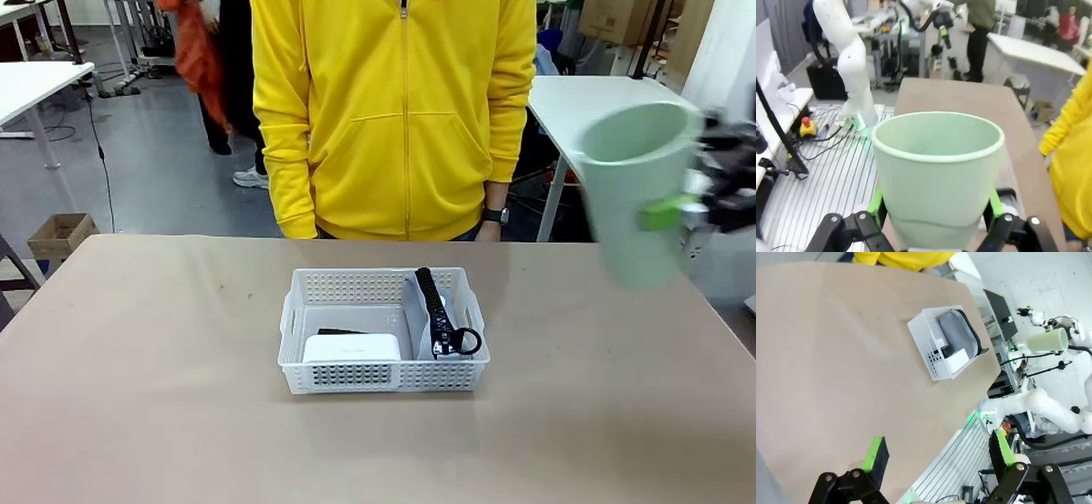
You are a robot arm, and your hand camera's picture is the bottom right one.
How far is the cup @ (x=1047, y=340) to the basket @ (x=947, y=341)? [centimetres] I get 38.9 cm.
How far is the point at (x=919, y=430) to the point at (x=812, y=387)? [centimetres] I get 28.8 cm.
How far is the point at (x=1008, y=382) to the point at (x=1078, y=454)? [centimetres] I get 204.1 cm.
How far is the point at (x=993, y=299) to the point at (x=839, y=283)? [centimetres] I get 193.1 cm.
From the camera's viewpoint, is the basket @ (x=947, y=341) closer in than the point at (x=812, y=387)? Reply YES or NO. NO
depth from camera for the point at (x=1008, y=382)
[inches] Estimated at 84.4 in.
